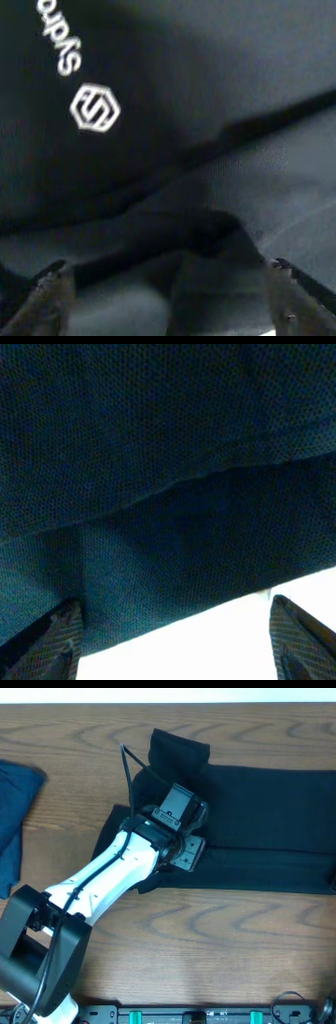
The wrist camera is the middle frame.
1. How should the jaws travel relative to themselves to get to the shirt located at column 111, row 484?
1.6 cm to the left / 4.4 cm up / 0.3 cm forward
